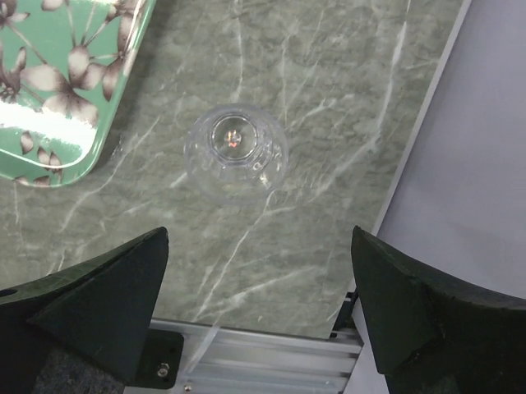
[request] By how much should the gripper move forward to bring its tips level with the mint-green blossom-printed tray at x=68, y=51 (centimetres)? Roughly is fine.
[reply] 14 centimetres.
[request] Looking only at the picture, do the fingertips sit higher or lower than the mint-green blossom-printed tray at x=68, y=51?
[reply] Lower.
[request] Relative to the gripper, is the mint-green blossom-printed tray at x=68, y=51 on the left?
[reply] Yes.
